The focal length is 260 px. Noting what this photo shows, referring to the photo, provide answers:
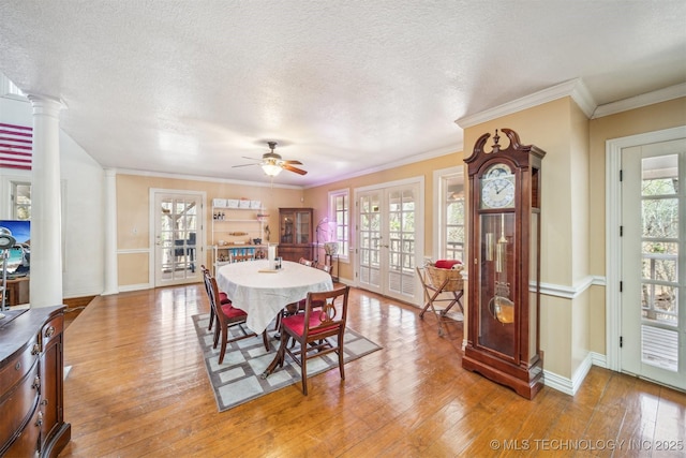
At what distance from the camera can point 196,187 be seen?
591cm

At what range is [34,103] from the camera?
7.21 feet

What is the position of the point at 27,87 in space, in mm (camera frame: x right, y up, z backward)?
(-2462, 1103, -2053)

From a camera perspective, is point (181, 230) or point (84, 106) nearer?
point (84, 106)

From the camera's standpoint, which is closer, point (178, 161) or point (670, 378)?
point (670, 378)

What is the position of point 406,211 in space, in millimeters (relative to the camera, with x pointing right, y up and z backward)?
(1089, 293, -4496)

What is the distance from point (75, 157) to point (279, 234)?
4.10 metres

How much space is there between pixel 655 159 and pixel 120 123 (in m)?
5.17

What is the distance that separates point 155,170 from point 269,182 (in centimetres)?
236

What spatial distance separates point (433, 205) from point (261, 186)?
175 inches

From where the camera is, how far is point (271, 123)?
286 cm

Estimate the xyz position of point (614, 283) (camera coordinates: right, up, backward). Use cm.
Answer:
(248, -50, -240)

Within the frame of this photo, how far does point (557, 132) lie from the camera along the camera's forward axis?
2143 millimetres

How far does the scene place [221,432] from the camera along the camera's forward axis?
170cm

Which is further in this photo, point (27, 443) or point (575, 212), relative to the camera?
point (575, 212)

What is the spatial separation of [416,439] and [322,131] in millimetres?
2949

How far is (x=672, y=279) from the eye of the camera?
2.16 m

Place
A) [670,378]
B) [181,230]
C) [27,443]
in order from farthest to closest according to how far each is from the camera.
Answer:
1. [181,230]
2. [670,378]
3. [27,443]

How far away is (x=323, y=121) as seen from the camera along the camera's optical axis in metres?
2.80

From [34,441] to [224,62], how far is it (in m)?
2.32

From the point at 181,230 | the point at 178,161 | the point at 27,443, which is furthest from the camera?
the point at 181,230

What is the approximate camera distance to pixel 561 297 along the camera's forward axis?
7.03 feet

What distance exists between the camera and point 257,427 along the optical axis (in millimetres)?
1757
